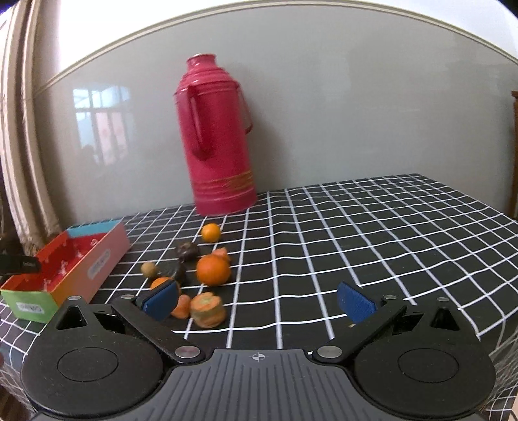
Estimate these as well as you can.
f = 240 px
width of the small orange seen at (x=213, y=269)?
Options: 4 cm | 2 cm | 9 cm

4 cm

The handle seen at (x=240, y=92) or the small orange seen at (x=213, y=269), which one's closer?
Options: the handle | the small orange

the small orange

